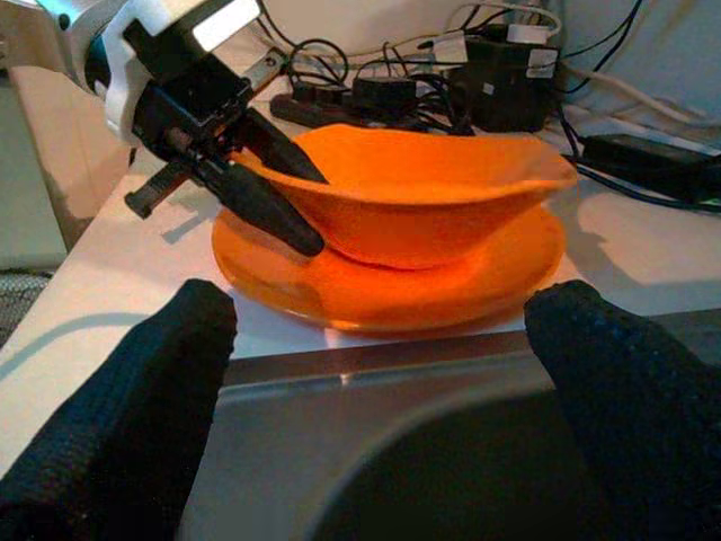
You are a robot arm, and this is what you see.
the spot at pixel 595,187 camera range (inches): 17
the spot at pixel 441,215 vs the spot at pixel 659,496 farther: spot at pixel 441,215
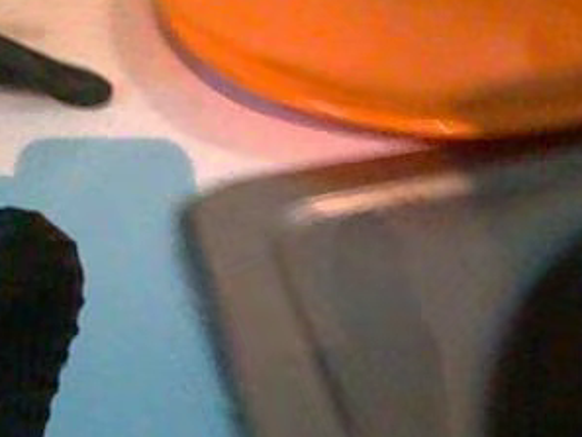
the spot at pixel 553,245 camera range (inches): 8
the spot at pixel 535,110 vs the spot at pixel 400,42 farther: spot at pixel 400,42
